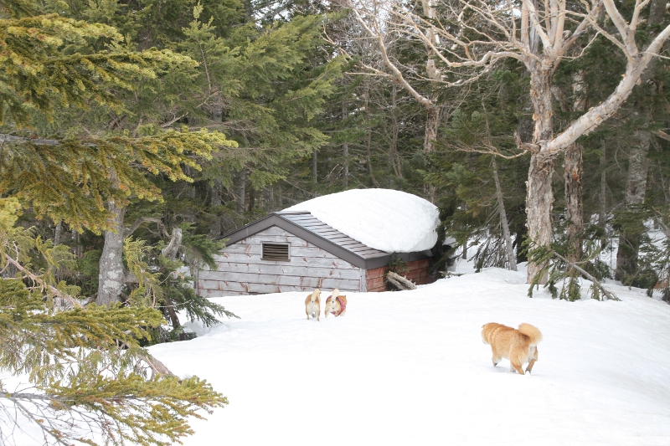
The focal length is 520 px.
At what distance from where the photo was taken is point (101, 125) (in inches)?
354

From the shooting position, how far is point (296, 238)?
46.3 ft

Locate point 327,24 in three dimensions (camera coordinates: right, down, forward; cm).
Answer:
(-33, -910, 2400)

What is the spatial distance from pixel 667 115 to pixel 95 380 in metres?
14.9

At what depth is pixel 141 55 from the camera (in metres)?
2.58

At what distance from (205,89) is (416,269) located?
9592mm

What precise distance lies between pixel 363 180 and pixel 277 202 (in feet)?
15.2

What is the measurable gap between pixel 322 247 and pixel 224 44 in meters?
5.68

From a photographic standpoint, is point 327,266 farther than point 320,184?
No

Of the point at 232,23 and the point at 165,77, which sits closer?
the point at 165,77

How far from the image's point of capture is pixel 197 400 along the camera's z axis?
237cm

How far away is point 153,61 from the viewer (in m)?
2.65

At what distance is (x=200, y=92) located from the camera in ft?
28.1

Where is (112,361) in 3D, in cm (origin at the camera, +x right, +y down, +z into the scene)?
(-152, 94, 357)

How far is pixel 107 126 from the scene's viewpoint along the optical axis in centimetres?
926

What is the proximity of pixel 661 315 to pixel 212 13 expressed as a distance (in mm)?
10427

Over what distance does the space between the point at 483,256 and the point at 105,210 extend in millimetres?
16786

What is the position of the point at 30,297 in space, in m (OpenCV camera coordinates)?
(-1.51, 0.37, 2.60)

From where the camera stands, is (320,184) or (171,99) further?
(320,184)

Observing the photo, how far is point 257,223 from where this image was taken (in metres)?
14.4

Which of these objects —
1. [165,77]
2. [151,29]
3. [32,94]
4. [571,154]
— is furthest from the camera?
[571,154]

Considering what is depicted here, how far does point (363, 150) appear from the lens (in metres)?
27.0

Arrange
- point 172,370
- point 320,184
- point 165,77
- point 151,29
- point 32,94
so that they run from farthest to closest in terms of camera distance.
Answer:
point 320,184 > point 151,29 > point 165,77 > point 172,370 > point 32,94
